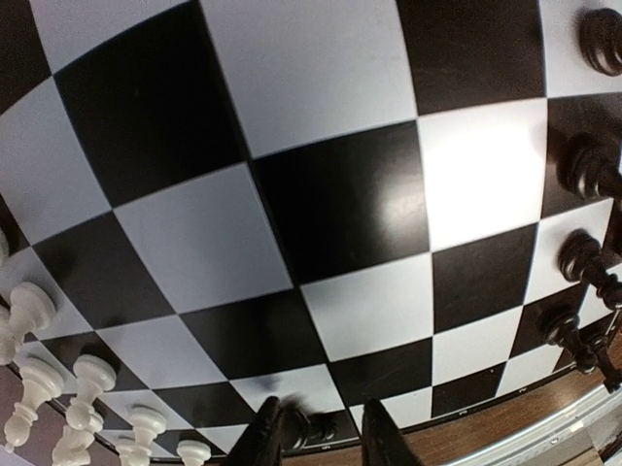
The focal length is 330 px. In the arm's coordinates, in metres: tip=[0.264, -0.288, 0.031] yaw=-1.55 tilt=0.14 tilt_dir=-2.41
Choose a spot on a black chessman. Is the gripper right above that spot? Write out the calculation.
Black chessman: pixel (579, 262)
Going straight down, the gripper lands at: (321, 389)
Gap right in the image ≈ 0.072 m
Gap up in the image ≈ 0.052 m
Image right, in the arm's axes = (cos(yaw), sin(yaw)) = (cos(-1.55), sin(-1.55)) = (0.021, -1.000)
Image up, in the arm's axes = (-sin(yaw), cos(yaw)) = (1.000, 0.021)
Move = gap right × image right + gap up × image up = 0.072 × (0.021, -1.000) + 0.052 × (1.000, 0.021) = (0.054, -0.071) m
New position = tip + move = (0.264, -0.288) + (0.054, -0.071) = (0.318, -0.359) m
Length of the move = √(0.054² + (-0.071)²) = 0.089 m
Lined up (within 0.02 m)? 0.089 ≥ 0.02, so no
